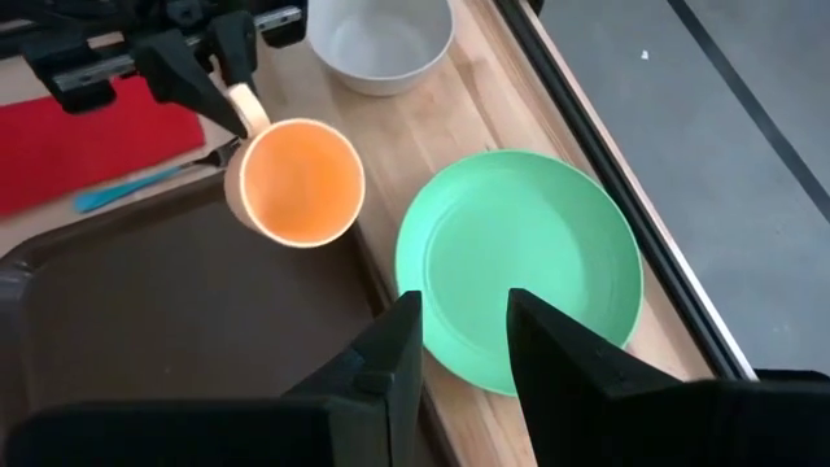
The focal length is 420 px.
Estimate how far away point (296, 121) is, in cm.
27.4
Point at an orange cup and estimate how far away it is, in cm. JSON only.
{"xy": [295, 179], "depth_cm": 30.7}
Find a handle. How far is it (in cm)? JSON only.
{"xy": [243, 99], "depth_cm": 27.6}
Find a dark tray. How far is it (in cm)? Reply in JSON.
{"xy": [162, 306], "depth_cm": 41.4}
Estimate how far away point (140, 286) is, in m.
0.419
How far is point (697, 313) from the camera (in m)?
0.434
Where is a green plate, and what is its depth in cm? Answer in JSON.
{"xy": [514, 225], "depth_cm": 46.7}
